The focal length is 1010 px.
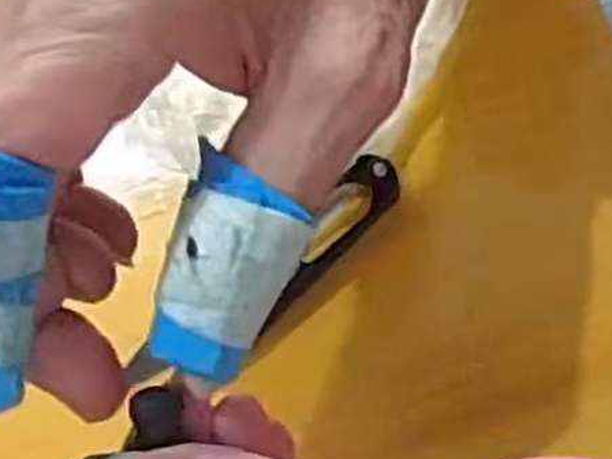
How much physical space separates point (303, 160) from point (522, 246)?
0.136 m

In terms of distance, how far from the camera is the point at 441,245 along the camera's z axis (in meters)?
0.307

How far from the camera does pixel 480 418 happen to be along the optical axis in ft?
0.950

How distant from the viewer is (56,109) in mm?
161

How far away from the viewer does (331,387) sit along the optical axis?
29.8 cm

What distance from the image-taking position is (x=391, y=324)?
0.992 ft

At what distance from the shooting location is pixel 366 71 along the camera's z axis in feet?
0.602

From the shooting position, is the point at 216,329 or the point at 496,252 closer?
the point at 216,329

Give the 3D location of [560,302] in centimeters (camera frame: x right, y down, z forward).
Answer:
(7.7, 2.2, 29.9)

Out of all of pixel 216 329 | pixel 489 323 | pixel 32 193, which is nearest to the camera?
pixel 32 193

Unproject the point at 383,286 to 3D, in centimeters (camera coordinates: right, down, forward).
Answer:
(2.3, 1.7, 30.6)

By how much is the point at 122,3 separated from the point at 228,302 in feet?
0.177

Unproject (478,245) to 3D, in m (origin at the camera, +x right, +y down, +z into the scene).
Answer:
(0.053, 0.005, 0.306)

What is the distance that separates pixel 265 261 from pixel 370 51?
1.67 inches

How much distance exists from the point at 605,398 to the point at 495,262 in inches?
2.07

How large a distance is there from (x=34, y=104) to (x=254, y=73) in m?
0.043

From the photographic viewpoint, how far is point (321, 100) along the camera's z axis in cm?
18.3

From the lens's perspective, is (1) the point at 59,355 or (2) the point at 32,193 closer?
(2) the point at 32,193

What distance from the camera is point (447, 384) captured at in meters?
0.295

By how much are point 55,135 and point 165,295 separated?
37 mm

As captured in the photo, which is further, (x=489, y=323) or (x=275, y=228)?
(x=489, y=323)

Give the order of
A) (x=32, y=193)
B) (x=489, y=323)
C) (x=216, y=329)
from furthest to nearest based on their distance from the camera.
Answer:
(x=489, y=323)
(x=216, y=329)
(x=32, y=193)

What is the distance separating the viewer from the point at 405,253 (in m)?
0.307
